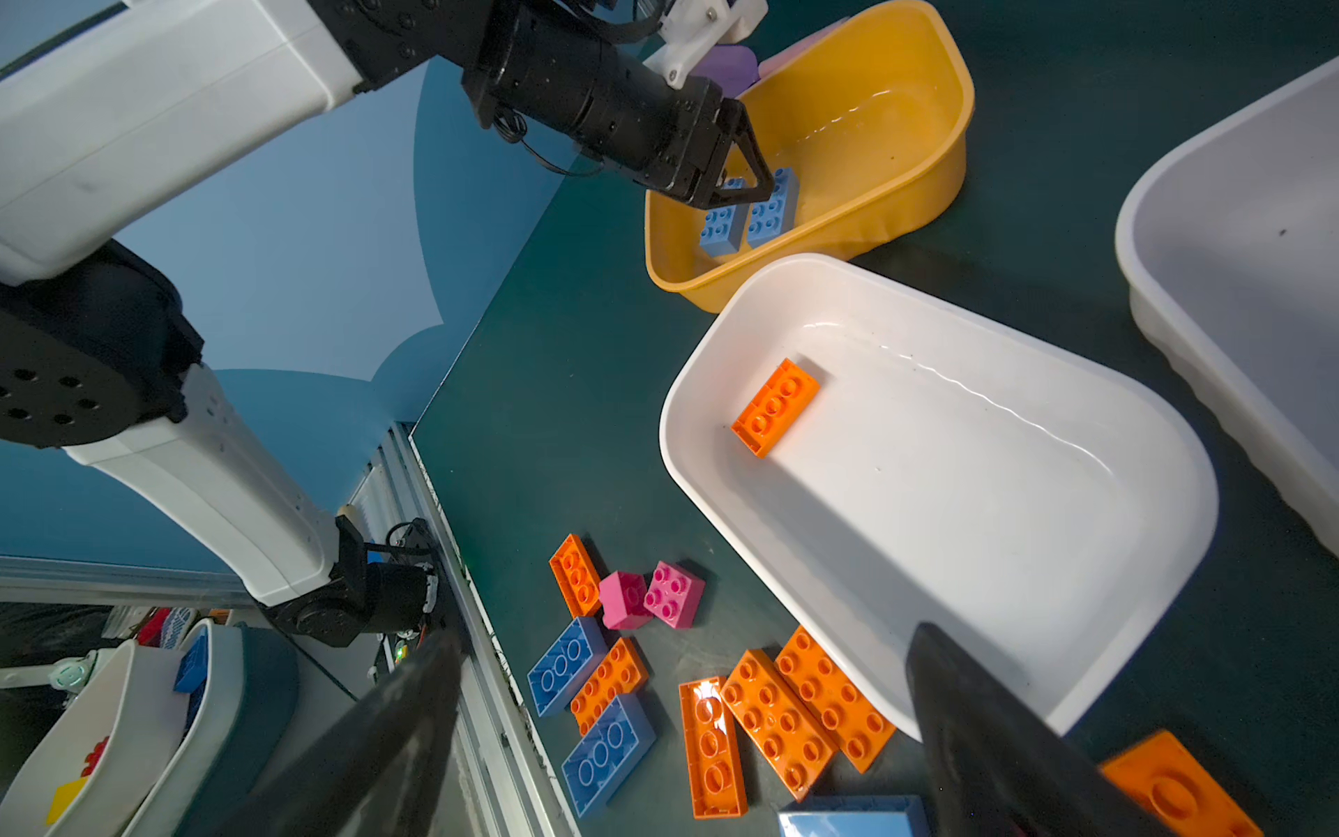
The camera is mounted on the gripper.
(1) Is the blue brick near (x=621, y=736) narrow enough for a parallel gripper with a 3.6 inches stroke?
Solution: Yes.
(2) Tell me whether the yellow plastic tub near (x=862, y=114) is left or right of the blue brick near (x=621, y=736) in the image.
Solution: right
(3) Pretend the robot grabs the blue lego near (x=574, y=655) and brings it to the yellow plastic tub near (x=862, y=114). Does the gripper carry it left or right in the frame?
Solution: right
(4) Does the pink lego near (x=671, y=600) have a width larger than 0.8 inches?
Solution: Yes.
